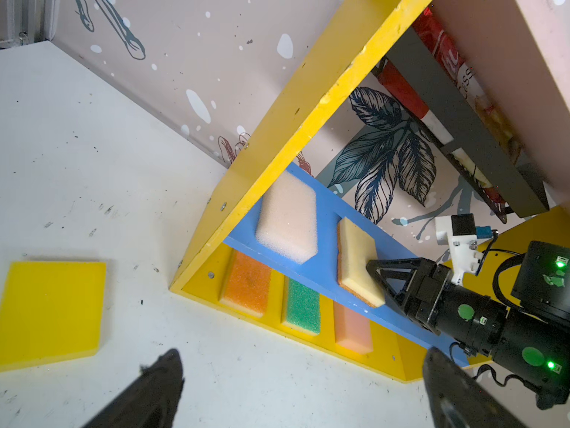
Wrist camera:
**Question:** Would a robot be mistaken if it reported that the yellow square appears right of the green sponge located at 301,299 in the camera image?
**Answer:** yes

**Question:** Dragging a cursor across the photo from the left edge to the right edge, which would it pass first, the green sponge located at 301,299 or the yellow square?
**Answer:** the yellow square

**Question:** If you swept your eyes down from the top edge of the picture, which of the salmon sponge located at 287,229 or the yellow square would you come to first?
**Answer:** the salmon sponge

